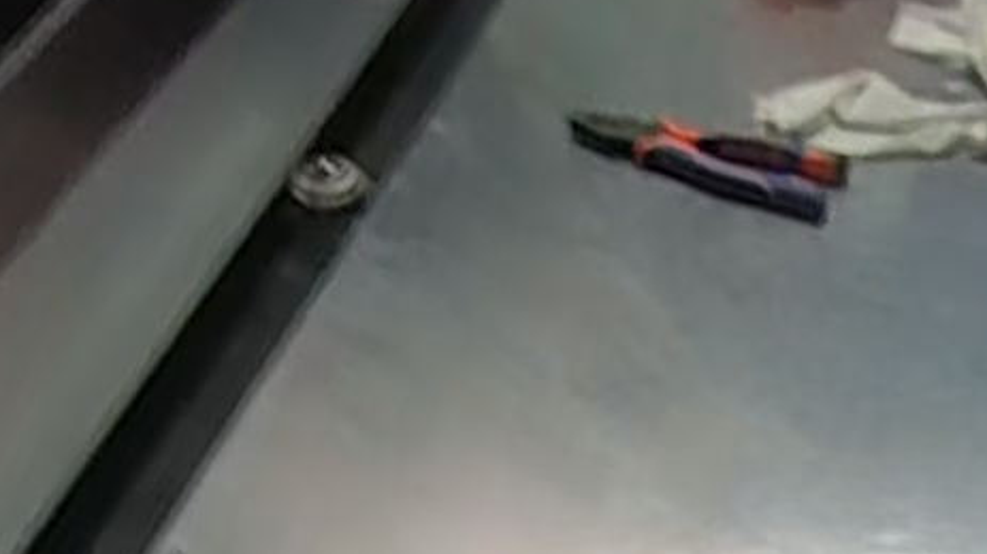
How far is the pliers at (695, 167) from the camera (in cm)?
102.1
